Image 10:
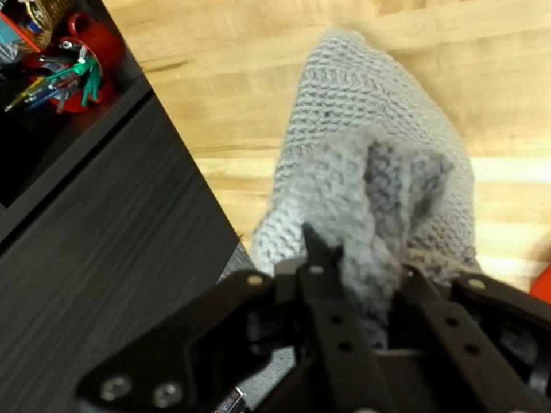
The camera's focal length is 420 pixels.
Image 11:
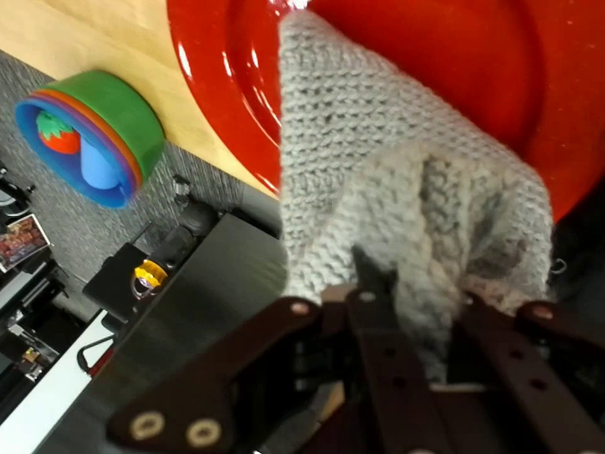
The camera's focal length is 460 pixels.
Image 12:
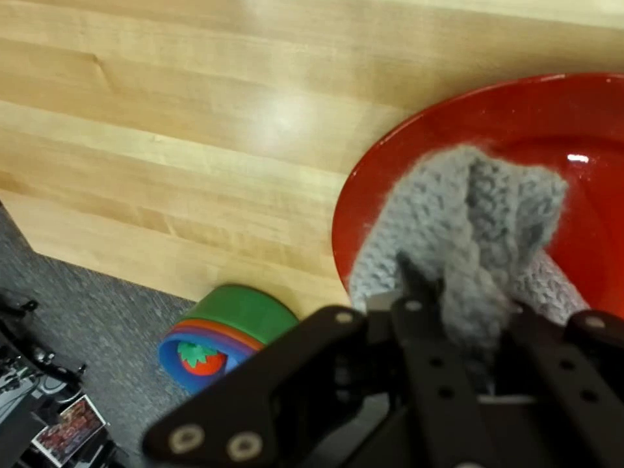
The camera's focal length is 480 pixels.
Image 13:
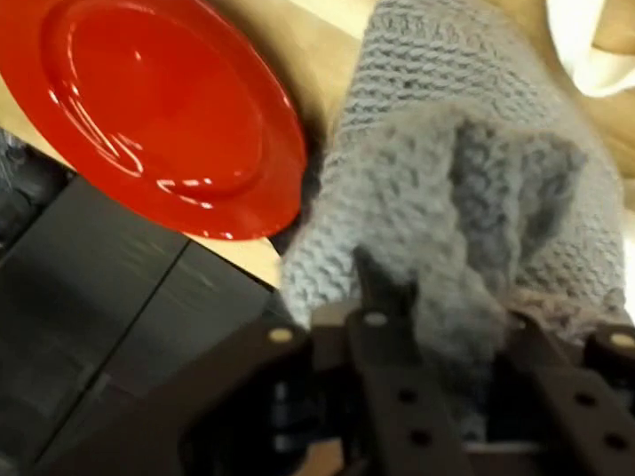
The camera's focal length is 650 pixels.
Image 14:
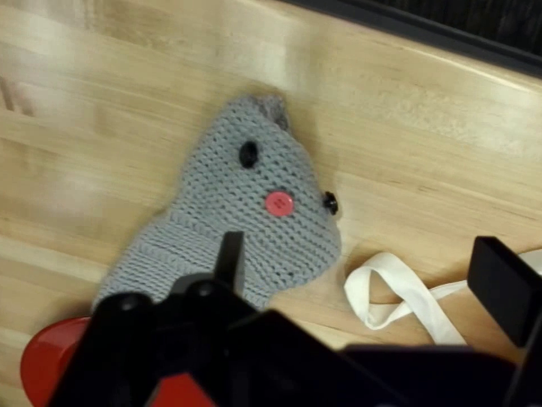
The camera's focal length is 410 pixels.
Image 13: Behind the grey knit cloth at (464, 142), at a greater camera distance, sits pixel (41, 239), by 2177mm.
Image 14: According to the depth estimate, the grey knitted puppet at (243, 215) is 296mm from the camera.
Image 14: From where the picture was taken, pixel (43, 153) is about 349mm away.
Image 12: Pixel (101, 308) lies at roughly 3208mm from the camera.
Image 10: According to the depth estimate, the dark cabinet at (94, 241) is 702mm from the camera.
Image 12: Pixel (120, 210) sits 425mm from the camera.
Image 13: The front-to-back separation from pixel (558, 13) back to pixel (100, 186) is 265mm.
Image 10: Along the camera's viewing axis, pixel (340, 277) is 124mm out.
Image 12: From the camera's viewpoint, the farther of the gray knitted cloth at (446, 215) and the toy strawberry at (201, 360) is the toy strawberry.
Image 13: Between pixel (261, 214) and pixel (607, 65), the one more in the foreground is pixel (607, 65).
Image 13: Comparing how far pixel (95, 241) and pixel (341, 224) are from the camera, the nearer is pixel (341, 224).
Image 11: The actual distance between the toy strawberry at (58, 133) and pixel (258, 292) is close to 1830mm.
